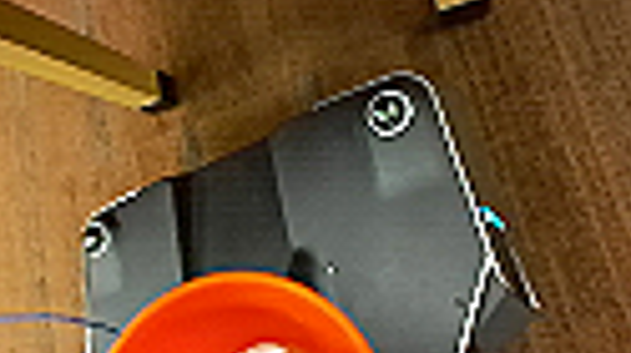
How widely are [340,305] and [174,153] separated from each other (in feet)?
2.180

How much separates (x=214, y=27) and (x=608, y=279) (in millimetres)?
895

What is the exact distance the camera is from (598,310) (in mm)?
683

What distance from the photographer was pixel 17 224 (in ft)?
4.311

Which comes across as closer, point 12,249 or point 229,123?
point 229,123

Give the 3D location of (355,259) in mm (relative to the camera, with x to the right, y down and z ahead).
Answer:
(48, 101, 548)

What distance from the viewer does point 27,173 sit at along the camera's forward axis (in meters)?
1.311

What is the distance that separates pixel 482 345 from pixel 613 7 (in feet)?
1.815

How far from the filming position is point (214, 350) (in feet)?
0.559

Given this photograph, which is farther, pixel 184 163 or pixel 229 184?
pixel 184 163

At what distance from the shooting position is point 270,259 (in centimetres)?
63.4

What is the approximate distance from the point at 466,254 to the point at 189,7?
88.6 centimetres

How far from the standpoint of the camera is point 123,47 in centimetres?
117.0

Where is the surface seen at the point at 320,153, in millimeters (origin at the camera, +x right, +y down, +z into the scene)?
(6, -29, 589)

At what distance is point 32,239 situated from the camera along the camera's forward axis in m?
1.275

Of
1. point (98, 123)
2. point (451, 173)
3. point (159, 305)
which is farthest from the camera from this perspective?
point (98, 123)

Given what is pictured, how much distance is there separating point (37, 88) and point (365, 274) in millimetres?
1245

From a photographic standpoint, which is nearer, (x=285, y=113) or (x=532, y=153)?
(x=532, y=153)

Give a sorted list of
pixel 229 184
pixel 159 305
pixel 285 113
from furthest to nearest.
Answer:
pixel 285 113 → pixel 229 184 → pixel 159 305

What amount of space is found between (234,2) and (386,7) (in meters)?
0.356

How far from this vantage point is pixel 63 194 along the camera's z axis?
48.49 inches

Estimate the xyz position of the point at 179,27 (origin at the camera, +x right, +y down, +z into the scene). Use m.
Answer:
(-0.327, -0.357, 1.088)

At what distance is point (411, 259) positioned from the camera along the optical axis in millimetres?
524
